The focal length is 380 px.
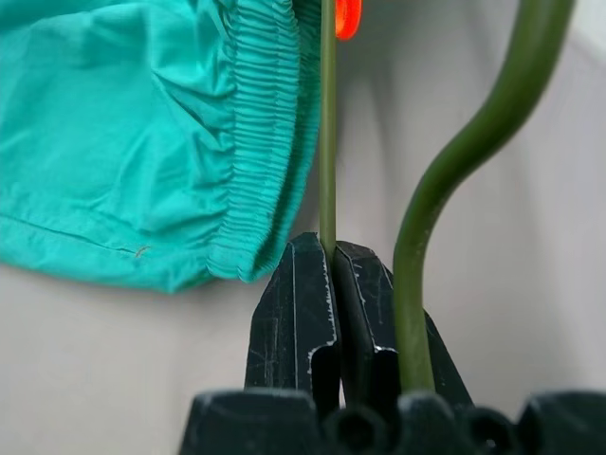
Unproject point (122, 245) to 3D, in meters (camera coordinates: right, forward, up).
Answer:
(-0.077, 0.158, -0.007)

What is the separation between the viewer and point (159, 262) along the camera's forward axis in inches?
5.73

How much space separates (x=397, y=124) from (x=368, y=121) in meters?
0.015

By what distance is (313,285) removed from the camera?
0.223 ft

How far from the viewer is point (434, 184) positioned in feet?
0.181

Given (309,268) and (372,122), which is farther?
(372,122)

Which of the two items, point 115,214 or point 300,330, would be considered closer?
point 300,330

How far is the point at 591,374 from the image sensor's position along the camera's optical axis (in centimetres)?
16.6

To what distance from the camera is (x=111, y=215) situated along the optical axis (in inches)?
6.46

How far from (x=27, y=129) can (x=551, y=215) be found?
0.889ft

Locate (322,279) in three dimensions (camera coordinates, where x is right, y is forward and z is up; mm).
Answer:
(4, 70, -10)

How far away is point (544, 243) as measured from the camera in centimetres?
17.9

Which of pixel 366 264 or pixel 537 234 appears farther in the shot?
pixel 537 234

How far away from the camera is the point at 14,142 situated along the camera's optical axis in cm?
19.3

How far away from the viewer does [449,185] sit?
5.5 cm

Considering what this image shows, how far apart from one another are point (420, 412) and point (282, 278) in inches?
1.28
